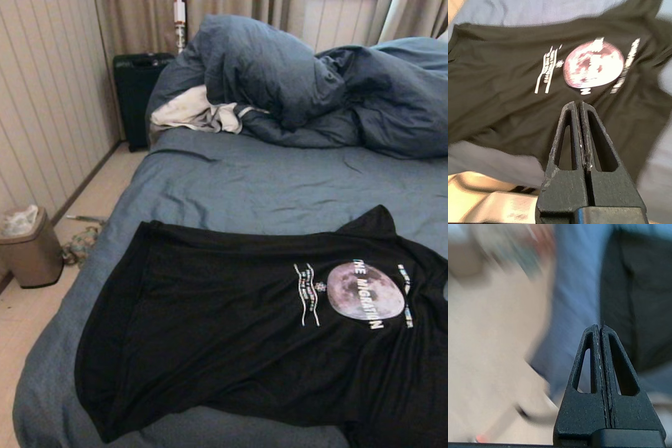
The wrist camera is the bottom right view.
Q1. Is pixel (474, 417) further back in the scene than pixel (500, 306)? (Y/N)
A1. N.

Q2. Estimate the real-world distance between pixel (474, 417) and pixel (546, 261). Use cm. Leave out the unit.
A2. 107.5

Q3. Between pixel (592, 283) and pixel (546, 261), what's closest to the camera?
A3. pixel (592, 283)

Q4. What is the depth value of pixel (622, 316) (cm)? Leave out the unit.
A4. 44.9

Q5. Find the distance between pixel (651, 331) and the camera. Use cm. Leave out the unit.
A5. 44.2

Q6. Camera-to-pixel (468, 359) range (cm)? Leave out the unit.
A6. 115.6

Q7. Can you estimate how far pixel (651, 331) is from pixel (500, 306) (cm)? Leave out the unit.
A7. 105.7

